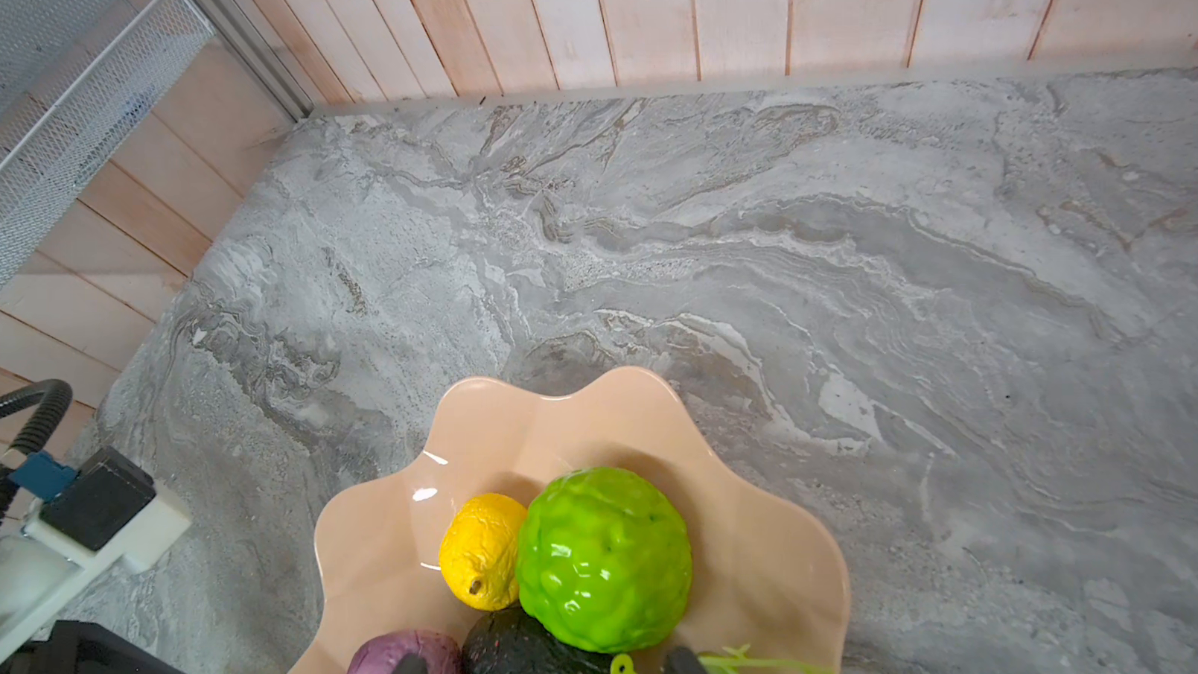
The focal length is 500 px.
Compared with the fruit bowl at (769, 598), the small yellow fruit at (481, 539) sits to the left in the photo.
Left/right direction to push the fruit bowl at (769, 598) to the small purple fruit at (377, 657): left.
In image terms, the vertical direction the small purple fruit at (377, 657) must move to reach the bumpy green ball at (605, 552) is up.
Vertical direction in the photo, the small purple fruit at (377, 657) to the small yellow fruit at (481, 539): up.
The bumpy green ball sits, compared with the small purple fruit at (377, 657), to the right in the photo.
